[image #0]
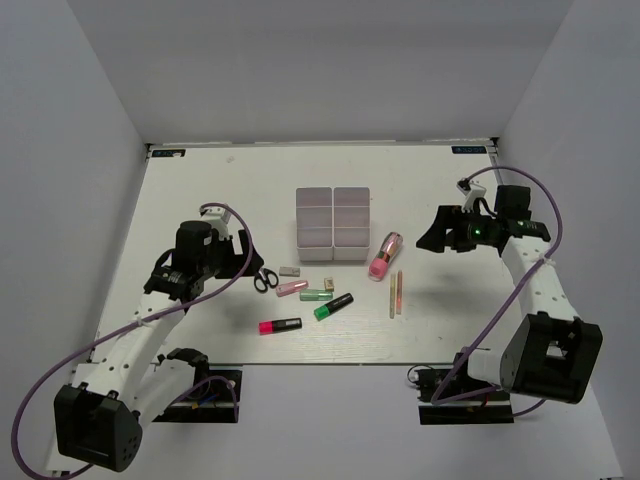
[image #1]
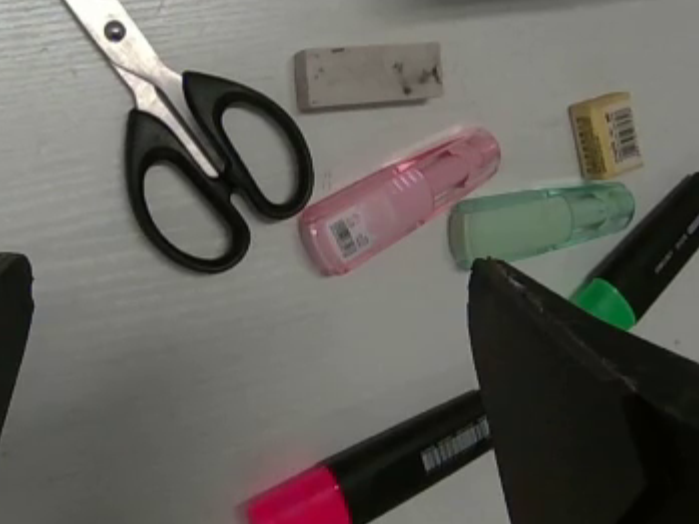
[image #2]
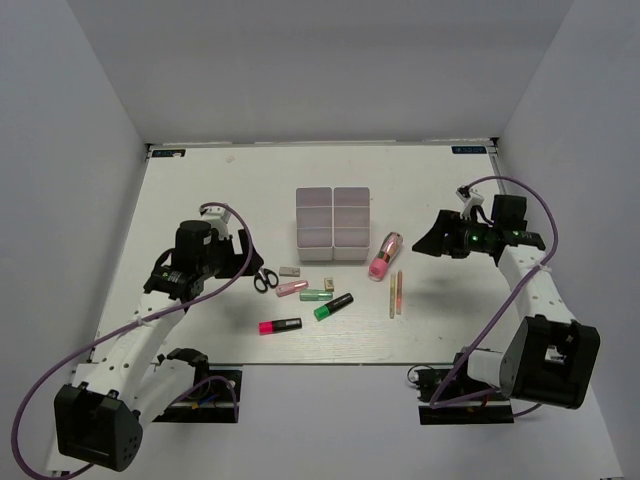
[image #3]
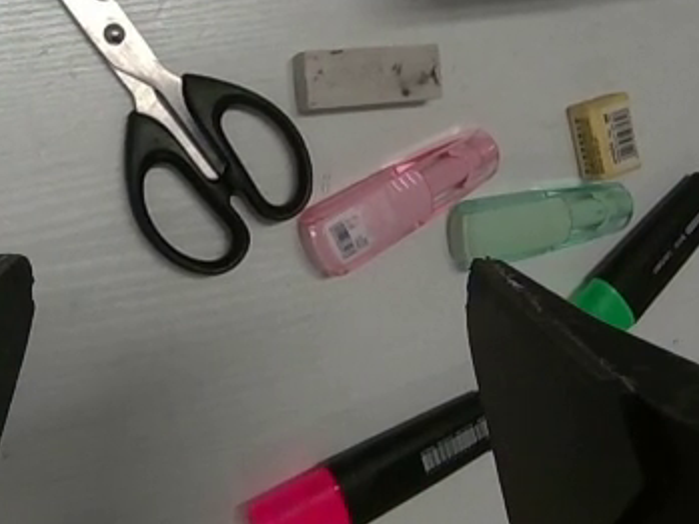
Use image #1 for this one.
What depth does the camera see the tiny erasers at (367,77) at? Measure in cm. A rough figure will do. 28
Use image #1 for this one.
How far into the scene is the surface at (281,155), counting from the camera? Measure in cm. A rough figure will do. 28
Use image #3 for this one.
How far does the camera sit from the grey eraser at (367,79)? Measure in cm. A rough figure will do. 28
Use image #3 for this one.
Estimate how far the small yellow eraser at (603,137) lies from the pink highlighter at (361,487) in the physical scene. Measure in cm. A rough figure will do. 17
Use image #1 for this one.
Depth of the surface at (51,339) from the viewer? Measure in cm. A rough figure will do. 25
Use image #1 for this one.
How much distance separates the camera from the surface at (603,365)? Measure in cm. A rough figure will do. 10
